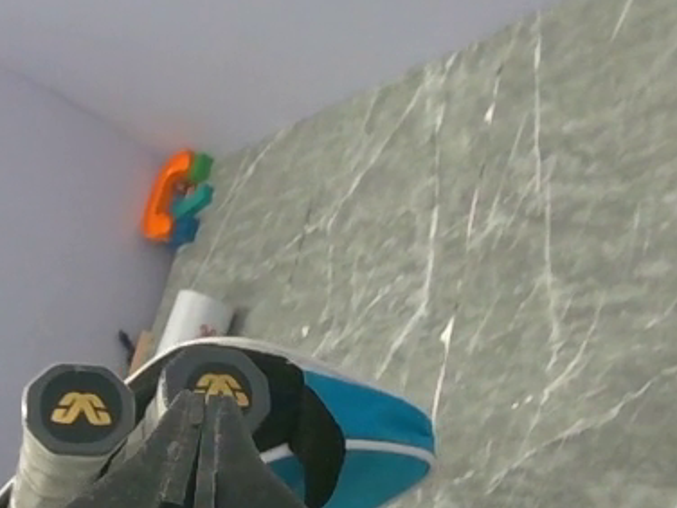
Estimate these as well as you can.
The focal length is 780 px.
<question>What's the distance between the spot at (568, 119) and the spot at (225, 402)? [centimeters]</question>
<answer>Best guess: 53.2 centimeters.</answer>
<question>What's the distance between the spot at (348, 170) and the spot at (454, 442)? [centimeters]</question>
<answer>Best guess: 33.7 centimeters.</answer>
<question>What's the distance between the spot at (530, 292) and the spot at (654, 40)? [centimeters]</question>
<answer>Best guess: 19.5 centimeters.</answer>
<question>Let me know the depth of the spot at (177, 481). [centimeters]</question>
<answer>Maybe 9.2 centimeters.</answer>
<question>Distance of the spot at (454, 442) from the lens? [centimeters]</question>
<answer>Around 55.8 centimeters.</answer>
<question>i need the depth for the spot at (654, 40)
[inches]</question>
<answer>Roughly 23.0 inches.</answer>
